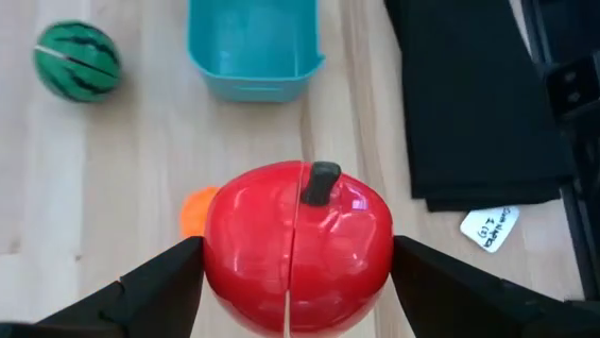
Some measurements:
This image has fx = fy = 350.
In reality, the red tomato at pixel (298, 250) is 5 centimetres wide.
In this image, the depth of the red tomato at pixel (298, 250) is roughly 9 centimetres.
